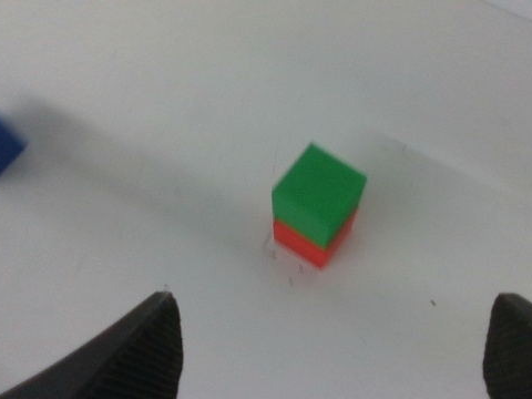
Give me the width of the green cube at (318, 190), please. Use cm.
5.2

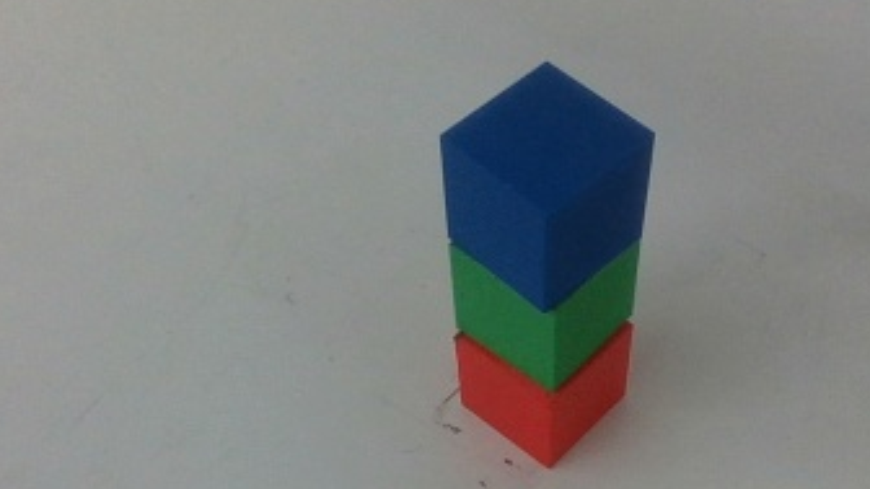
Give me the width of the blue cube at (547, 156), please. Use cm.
7.1

